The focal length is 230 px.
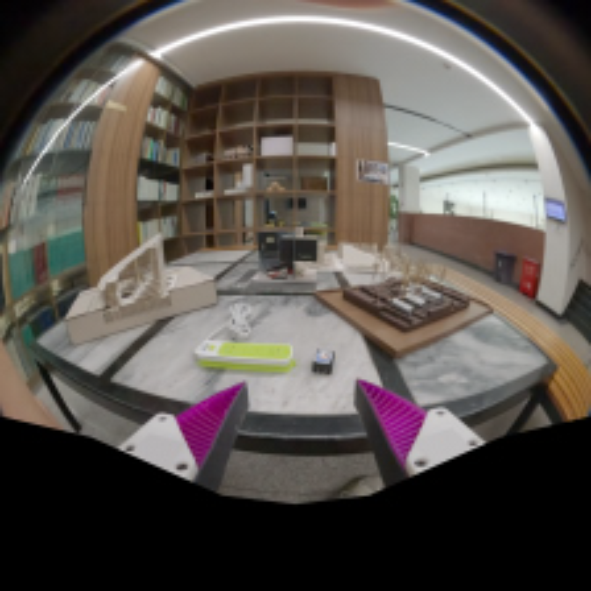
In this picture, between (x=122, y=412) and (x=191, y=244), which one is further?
(x=191, y=244)

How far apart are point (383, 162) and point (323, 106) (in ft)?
4.21

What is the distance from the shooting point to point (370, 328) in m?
0.59

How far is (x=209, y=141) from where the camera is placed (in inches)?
110.33

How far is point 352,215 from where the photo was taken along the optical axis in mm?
2808

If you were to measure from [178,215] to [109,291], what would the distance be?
2.92 meters

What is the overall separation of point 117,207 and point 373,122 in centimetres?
326.1

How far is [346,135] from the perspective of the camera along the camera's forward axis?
97.55 inches

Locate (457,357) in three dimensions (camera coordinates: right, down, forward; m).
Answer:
(0.383, 0.148, 0.432)

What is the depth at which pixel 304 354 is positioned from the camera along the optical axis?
48.8cm

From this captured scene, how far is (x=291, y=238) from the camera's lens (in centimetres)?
95.0

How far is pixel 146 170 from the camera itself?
2.15 m

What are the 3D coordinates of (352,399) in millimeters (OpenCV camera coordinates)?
(94, 176, 352)

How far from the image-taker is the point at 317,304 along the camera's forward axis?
770 mm

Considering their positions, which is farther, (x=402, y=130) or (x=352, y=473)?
(x=402, y=130)

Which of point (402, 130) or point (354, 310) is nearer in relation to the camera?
point (354, 310)

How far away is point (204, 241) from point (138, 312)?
3.49m

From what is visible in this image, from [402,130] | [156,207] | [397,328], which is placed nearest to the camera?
[397,328]

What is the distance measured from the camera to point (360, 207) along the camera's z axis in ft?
9.10

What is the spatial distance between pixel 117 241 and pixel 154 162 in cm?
118.3

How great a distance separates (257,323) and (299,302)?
0.20 m

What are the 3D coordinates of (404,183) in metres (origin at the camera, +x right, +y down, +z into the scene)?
(3.401, -3.483, 6.013)

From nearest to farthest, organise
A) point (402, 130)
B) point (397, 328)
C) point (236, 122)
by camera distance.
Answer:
1. point (397, 328)
2. point (236, 122)
3. point (402, 130)
